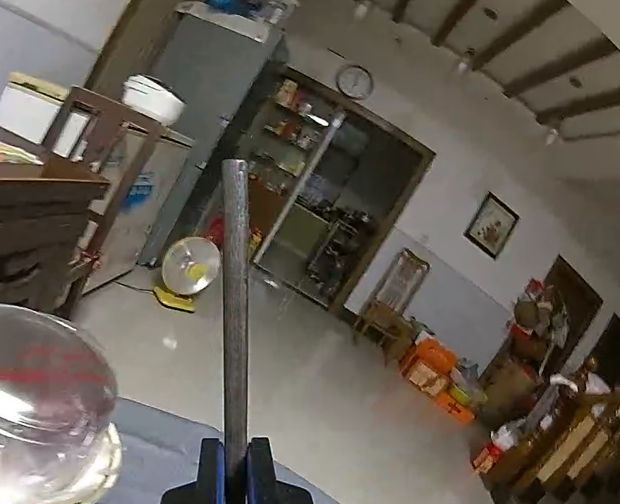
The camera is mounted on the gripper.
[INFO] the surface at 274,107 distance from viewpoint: 4.33 m.
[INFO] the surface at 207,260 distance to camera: 2.36 m.
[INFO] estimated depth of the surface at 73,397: 0.23 m.
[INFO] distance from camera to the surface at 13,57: 1.32 m.
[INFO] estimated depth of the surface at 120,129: 1.25 m.
